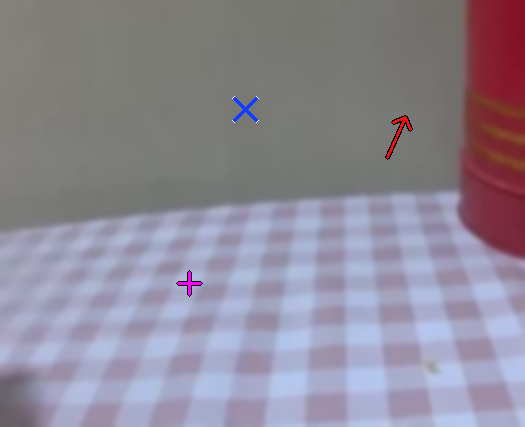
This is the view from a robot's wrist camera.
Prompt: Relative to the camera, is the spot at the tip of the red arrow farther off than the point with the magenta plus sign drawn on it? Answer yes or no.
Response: yes

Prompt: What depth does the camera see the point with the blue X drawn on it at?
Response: approximately 41.8 cm

